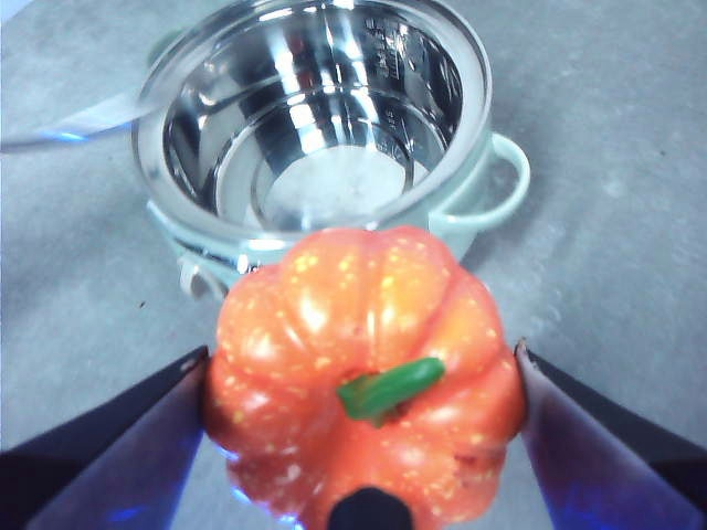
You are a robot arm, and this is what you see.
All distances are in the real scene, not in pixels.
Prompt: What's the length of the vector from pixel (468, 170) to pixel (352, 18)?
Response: 17.5 cm

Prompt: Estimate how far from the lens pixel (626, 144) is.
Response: 43.9 cm

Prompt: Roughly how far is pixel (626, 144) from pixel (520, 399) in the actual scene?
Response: 40.9 cm

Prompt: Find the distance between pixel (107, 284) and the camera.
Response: 44.2 cm

